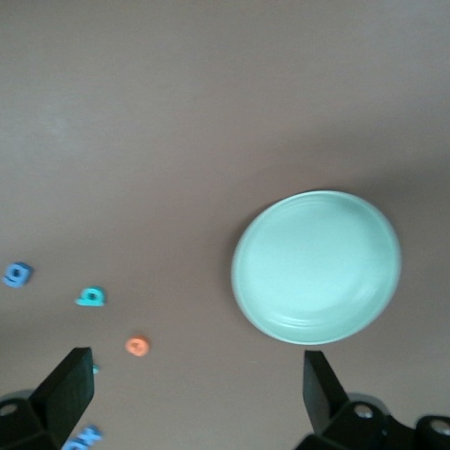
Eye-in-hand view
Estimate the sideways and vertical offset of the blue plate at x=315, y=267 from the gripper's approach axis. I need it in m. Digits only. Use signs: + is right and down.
[0.127, 0.026]
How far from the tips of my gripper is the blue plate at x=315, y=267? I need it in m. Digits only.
0.317
